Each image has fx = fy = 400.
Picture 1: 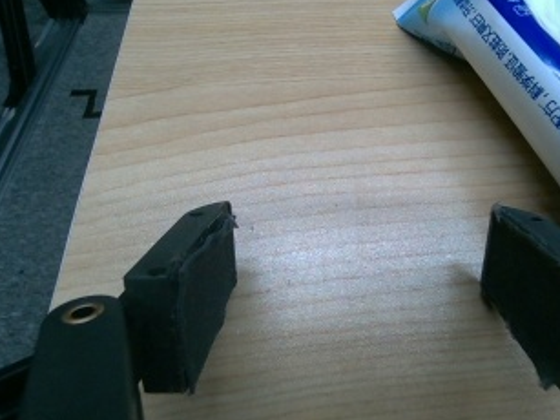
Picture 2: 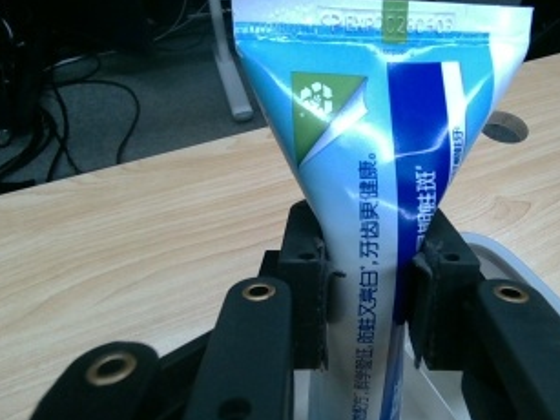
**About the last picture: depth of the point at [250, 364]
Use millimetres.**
55mm

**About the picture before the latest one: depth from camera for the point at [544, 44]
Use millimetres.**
96mm

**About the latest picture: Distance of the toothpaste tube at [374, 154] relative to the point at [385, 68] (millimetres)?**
18mm

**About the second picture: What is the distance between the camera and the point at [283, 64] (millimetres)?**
82mm

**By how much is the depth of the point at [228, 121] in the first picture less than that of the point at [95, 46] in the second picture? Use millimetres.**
1507mm

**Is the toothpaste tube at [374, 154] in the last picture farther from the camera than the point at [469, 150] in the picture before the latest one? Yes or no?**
no

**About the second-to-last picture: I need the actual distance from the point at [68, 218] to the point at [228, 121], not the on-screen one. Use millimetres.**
835mm

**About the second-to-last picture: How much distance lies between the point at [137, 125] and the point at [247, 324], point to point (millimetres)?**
78mm

